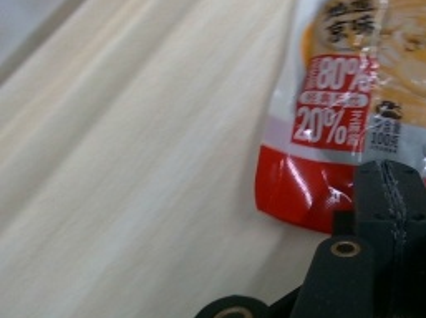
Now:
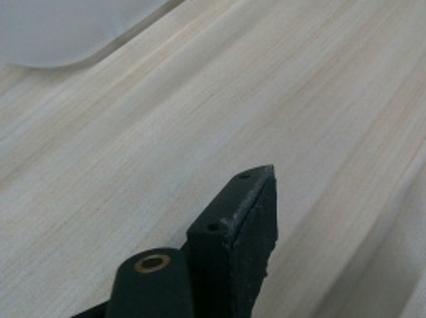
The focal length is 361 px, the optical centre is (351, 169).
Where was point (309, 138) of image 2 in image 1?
[200, 268]
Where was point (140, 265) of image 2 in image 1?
on the gripper
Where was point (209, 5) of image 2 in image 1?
[45, 82]
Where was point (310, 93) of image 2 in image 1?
[199, 197]
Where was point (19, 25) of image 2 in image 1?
out of view
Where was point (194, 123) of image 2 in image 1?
[36, 275]
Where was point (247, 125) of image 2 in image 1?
[113, 263]
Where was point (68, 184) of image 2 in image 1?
out of view
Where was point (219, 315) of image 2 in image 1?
on the gripper
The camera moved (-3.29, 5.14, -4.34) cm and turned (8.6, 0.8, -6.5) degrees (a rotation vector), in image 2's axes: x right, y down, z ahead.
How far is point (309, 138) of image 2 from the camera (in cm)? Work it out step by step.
Match in image 1: (200, 268)
Lens distortion: small
Corrected for the turn = (200, 268) rotated by (-8.6, -0.8, 6.5) degrees = (172, 310)
Parallax in y = 310 - 138 = 172 px
Pixels from centre = 310 - 169 = 141 px
Depth = (focal length * move down - pixels from centre * move ahead) / parallax = (361 * 5.14 - 141 * (-4.34)) / 172 = (1855.54 - (-611.94)) / 172 = 2467.48 / 172 = 14.3 cm
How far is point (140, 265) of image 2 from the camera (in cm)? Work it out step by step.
Match in image 1: it moves with the camera, so can't triangulate
Depth ≈ 6.2 cm
